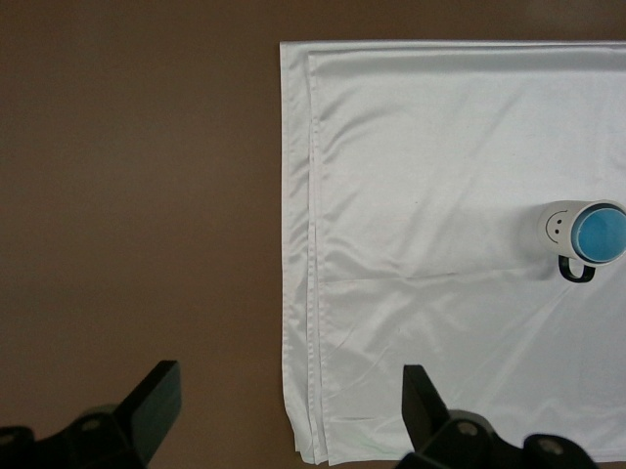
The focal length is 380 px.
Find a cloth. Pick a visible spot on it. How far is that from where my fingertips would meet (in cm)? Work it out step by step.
Where the fingertips would meet: at (292, 381), depth: about 16.4 cm
Cloth: at (426, 150), depth: about 59.3 cm
Forward = object depth - fingertip depth = 59.3 - 16.4 = 42.9 cm
Right of the fingertips: about 18.4 cm
Down from the fingertips: about -20.0 cm
Straight-line distance = sqrt(forward^2 + right^2 + down^2) = sqrt(42.9^2 + 18.4^2 + (-20.0)^2) = 50.8 cm
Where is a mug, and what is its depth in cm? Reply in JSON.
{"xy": [585, 232], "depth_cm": 52.2}
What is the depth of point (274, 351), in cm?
63.8
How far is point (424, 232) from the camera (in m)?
0.611
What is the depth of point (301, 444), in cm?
65.7
